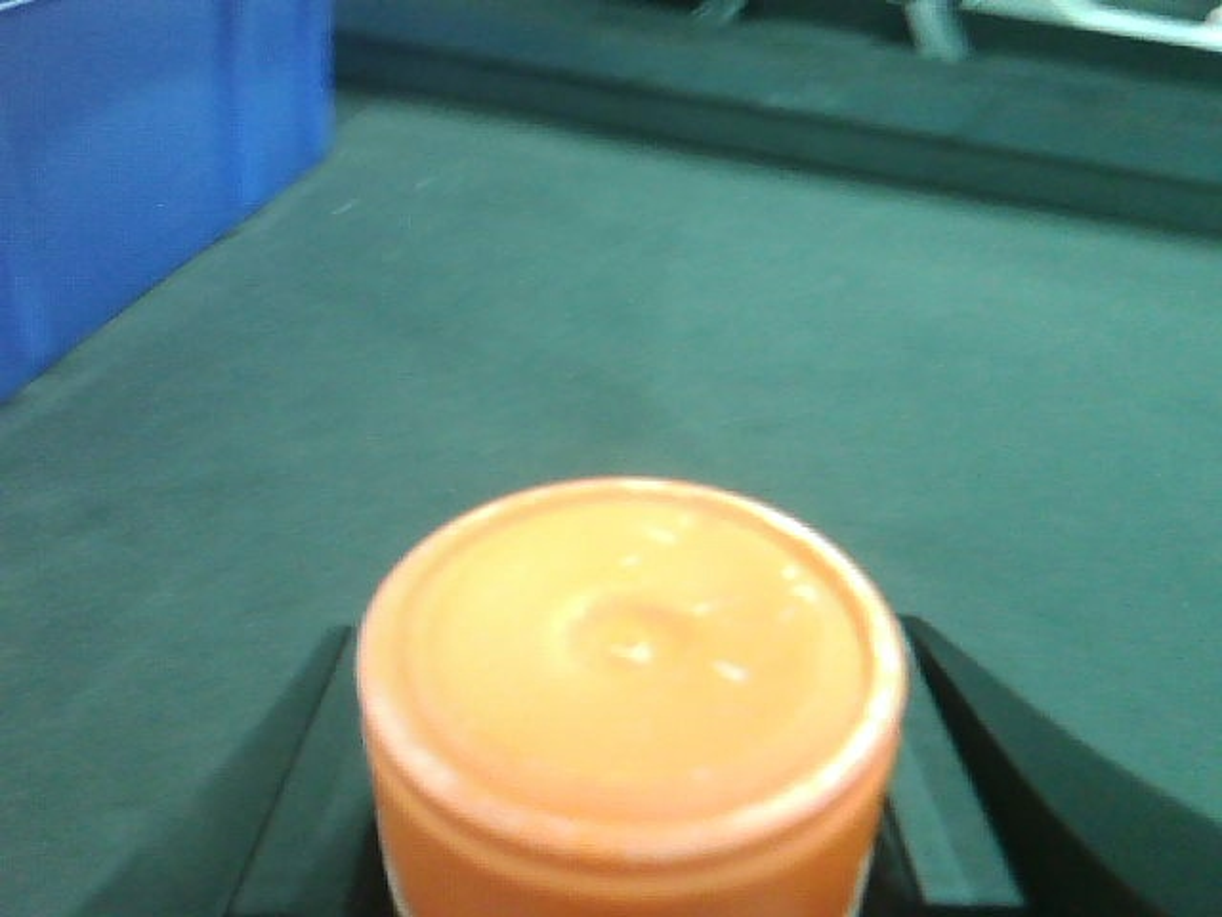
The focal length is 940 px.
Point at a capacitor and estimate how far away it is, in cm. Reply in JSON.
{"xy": [631, 669], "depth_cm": 8.0}
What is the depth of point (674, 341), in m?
0.53
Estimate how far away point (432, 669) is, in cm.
7.9
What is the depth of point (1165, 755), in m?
0.33
